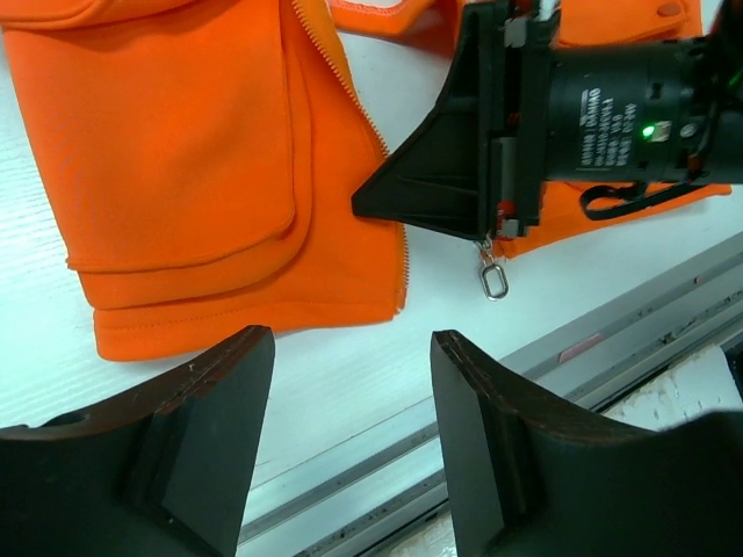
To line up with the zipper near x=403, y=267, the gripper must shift right.
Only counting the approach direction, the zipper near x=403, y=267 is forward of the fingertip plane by 10.0 centimetres.
